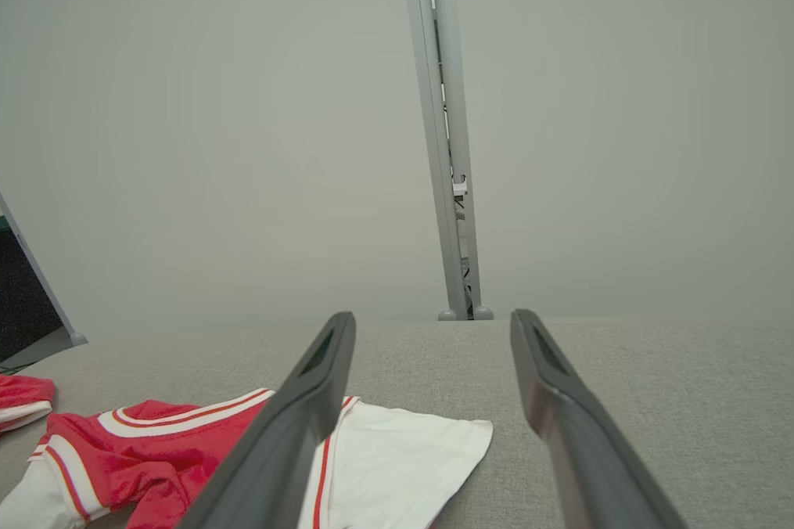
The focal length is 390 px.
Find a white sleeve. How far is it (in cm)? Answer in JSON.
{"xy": [408, 454], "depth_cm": 25.8}
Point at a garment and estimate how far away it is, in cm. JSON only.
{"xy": [8, 399], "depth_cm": 36.6}
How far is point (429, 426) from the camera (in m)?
0.293
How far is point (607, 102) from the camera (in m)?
0.600
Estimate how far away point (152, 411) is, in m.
0.317
